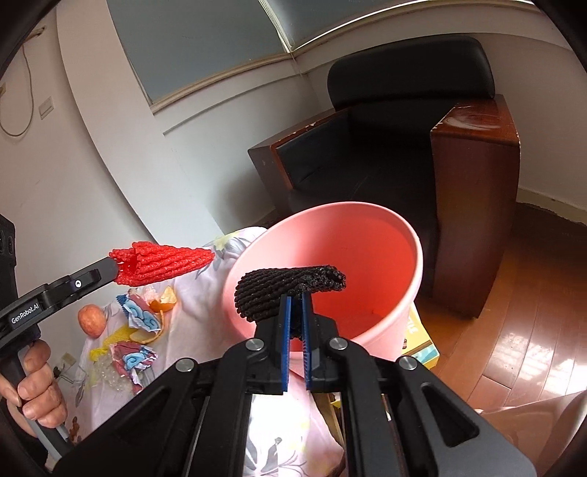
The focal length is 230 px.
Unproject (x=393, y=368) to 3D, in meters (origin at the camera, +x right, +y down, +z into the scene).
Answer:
(0.035, 0.045, 0.066)

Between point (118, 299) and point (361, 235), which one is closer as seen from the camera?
point (361, 235)

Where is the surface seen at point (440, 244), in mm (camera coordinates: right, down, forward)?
(347, 7, 458)

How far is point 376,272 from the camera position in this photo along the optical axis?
0.310 m

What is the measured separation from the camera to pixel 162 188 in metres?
0.802

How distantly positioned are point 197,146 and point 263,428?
1.200 meters

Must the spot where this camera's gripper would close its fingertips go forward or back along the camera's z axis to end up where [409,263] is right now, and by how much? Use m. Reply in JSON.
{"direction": "forward", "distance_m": 0.079}

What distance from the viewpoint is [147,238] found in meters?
0.910

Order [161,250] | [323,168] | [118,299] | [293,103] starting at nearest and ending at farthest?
[161,250] < [118,299] < [323,168] < [293,103]

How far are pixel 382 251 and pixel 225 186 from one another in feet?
3.574

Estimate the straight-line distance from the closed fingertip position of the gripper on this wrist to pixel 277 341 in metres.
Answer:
0.050

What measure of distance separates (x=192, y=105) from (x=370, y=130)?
34.11 inches

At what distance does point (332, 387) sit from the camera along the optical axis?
0.216ft

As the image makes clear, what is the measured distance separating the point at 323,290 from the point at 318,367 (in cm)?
6.3

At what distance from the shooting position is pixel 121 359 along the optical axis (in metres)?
0.226

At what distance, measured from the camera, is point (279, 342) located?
79 millimetres

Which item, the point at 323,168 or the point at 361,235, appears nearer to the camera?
the point at 361,235

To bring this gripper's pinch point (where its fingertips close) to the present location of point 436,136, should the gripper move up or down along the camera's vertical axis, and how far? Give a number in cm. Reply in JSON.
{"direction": "up", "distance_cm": 22.2}

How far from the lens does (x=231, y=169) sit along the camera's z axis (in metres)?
1.186

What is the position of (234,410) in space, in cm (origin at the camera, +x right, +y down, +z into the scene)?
(-1.6, 4.7, 4.8)

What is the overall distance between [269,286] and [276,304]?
0.66 inches

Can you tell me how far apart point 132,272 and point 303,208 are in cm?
65.0

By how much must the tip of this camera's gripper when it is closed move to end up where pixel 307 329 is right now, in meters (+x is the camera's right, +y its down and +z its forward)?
(0.004, 0.000, -0.041)

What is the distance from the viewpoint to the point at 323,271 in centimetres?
13.3

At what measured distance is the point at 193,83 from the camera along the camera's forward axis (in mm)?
865

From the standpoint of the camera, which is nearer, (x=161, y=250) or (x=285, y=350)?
(x=285, y=350)

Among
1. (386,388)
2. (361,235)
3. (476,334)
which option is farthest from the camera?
(476,334)
